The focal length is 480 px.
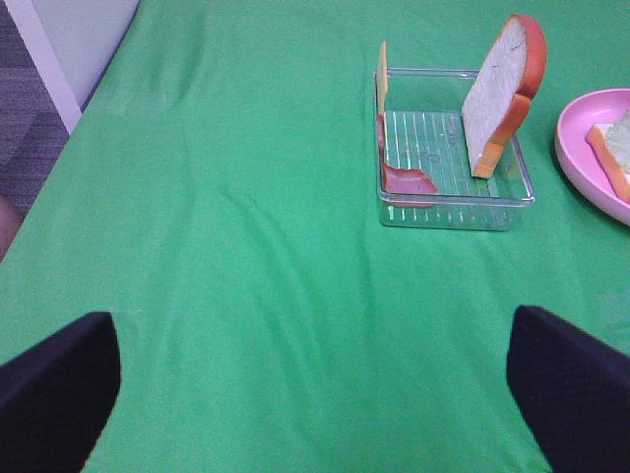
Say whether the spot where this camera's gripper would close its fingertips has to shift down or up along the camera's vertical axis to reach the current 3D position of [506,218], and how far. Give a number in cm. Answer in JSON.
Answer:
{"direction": "up", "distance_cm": 2.8}

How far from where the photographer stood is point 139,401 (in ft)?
1.157

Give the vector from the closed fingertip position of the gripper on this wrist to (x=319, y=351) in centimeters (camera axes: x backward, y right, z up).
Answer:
(-25.8, 0.5, -7.4)

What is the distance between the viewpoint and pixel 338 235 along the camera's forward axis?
0.451 metres

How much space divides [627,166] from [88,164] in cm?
53.5

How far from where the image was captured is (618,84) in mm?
609

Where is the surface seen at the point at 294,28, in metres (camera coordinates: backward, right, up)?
(-0.686, -0.026, 0.262)

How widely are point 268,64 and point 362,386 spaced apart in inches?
16.80

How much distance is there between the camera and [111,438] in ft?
1.105

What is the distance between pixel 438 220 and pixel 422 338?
122 mm

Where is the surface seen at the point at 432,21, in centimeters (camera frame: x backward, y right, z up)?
(-70.1, 17.1, 27.7)

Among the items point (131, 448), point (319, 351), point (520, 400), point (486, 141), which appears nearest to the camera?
point (520, 400)

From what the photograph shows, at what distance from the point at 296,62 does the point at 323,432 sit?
454mm

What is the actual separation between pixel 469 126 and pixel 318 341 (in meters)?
0.293

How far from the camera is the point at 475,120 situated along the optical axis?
1.671 feet

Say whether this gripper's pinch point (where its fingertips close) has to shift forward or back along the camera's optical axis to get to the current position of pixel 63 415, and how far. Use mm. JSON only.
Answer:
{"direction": "back", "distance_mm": 25}

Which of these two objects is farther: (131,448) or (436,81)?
(436,81)

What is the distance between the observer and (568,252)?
44.3 centimetres

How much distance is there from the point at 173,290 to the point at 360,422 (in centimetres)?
18.4

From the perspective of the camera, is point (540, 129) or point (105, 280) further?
point (540, 129)

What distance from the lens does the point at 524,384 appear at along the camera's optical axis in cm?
11.4

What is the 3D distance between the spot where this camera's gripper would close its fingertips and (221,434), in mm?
257

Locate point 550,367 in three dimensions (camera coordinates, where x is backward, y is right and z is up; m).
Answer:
(-0.103, 0.050, -0.032)

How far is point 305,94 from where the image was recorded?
589 millimetres

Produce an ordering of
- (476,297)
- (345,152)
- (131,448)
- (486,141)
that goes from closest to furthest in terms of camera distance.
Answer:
1. (131,448)
2. (476,297)
3. (486,141)
4. (345,152)

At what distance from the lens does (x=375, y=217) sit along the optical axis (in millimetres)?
466

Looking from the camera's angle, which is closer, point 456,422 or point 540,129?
point 456,422
